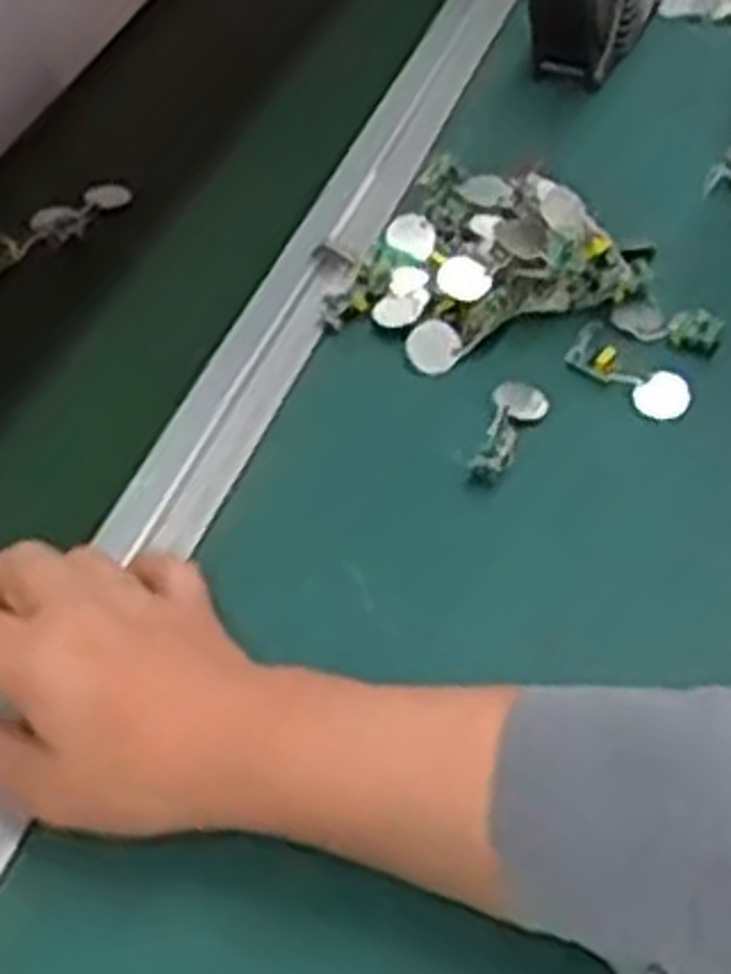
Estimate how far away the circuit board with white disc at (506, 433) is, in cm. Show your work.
Endpoints: (537, 387), (468, 479)
Actual span ≈ 5.1 cm
Span in the image = sqrt((537 - 468)^2 + (479 - 387)^2) = 115 px
Focal length ≈ 1390 px
Distance = focal length * actual span / span in the image = 1390 * 5.1 / 115 = 61.6 cm
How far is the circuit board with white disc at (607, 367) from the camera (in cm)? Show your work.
Endpoints: (573, 342), (687, 413)
Actual span ≈ 6.1 cm
Span in the image = sqrt((687 - 573)^2 + (413 - 342)^2) = 134 px
Distance = focal length * actual span / span in the image = 1390 * 6.1 / 134 = 63.3 cm
